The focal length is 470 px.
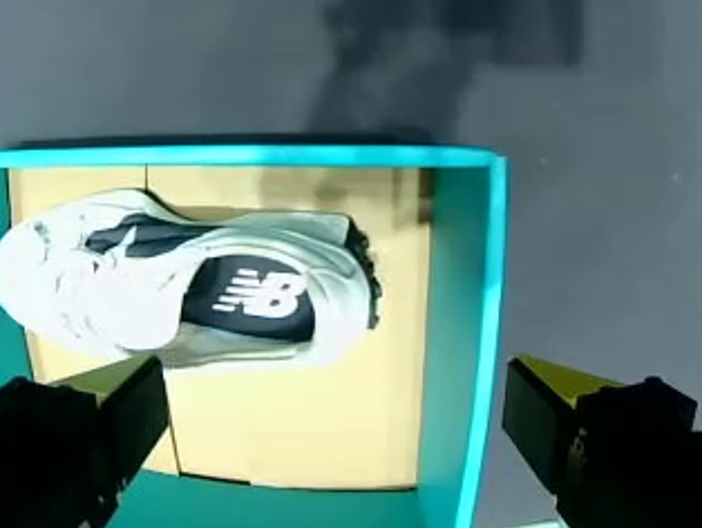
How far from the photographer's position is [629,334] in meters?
0.370

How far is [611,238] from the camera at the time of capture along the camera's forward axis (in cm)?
34.9

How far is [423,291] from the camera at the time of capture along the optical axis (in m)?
0.353

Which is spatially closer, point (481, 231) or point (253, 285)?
point (481, 231)

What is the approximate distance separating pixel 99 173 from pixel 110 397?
303mm

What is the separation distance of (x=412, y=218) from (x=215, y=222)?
139mm

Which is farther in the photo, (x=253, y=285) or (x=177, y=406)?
(x=177, y=406)

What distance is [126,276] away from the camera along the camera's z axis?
0.811 feet

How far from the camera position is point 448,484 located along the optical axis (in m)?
0.275

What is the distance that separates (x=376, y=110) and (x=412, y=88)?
3.1 cm

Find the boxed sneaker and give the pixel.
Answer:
(182, 287)

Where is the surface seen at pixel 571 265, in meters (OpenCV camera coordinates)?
(0.176, 0.005, 0.353)

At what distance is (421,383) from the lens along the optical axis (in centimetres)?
37.1

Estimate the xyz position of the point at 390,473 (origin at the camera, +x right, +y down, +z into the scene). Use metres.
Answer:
(0.033, 0.185, 0.388)

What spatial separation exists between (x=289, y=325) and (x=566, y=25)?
30.4 centimetres

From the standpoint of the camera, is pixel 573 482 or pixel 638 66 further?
pixel 638 66

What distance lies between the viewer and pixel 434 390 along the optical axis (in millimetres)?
328

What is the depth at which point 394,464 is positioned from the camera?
387mm
